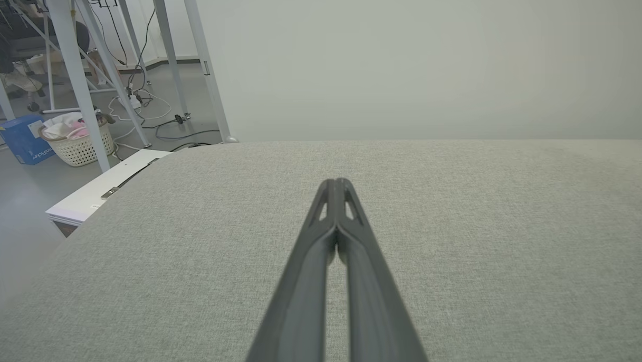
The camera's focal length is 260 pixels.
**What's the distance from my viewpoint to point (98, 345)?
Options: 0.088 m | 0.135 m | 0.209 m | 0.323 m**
0.209 m

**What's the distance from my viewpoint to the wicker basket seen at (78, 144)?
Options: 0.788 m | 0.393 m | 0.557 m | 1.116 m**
1.116 m

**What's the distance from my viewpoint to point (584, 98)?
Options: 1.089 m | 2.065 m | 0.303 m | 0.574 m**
0.574 m

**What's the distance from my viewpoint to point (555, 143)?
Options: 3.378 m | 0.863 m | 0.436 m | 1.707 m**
0.436 m

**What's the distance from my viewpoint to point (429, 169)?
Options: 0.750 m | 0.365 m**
0.365 m

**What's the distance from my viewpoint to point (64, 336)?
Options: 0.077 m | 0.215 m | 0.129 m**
0.215 m

